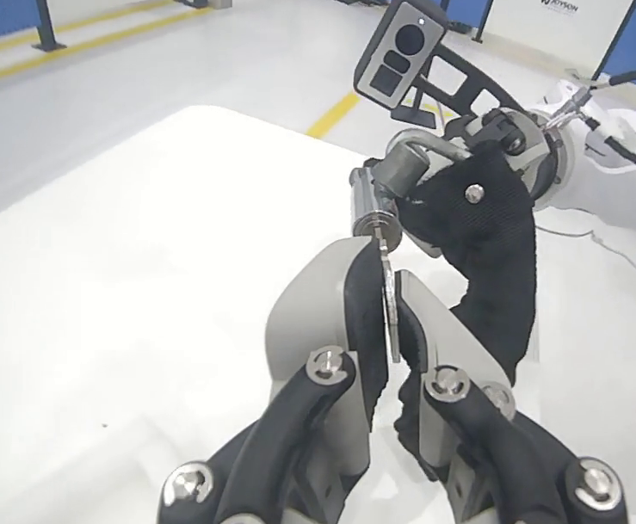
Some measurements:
> Locate the lock and estimate the distance from the camera (cm). (Use 'n/a' if it's out of view.)
(403, 167), 17.3 centimeters
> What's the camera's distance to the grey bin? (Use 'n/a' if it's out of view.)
n/a
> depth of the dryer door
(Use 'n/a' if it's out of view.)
n/a
> What's the distance from my viewpoint to the surface at (109, 54)?
260.3 centimeters
